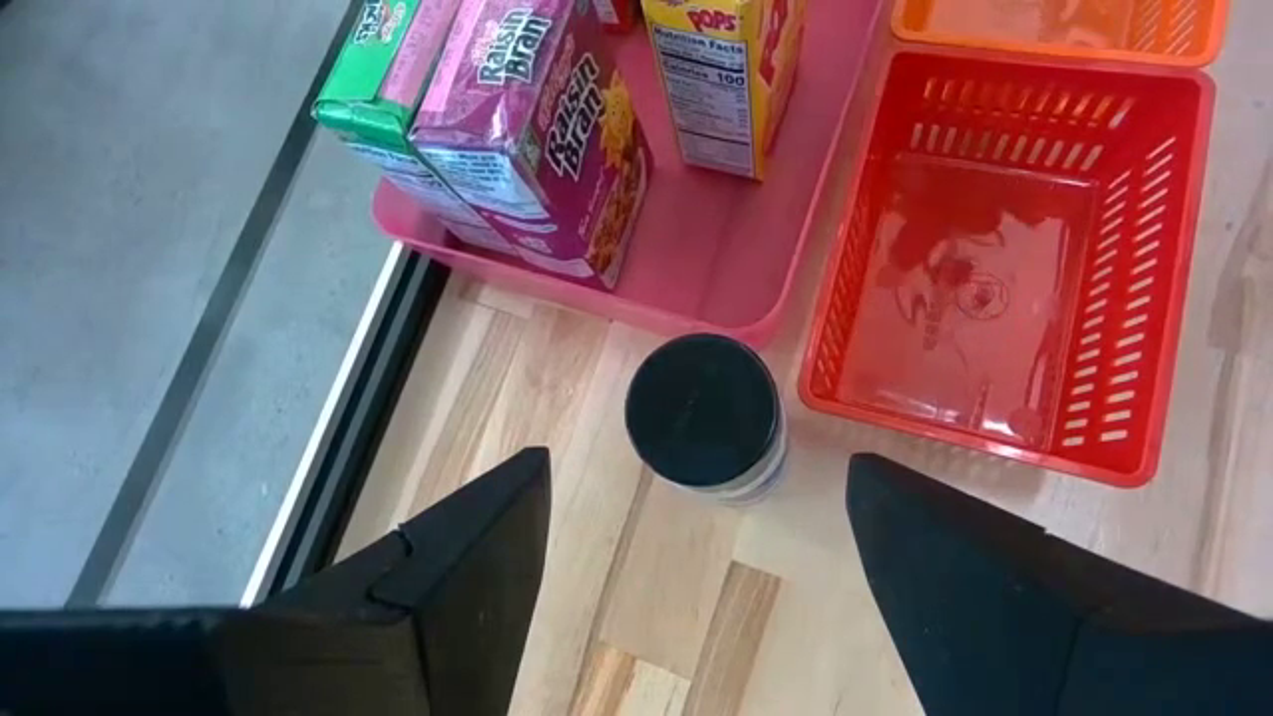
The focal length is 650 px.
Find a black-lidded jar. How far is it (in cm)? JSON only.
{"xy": [703, 414], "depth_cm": 18.2}
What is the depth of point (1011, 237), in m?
0.281
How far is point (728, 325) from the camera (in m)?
0.302
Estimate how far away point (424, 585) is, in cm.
6.2
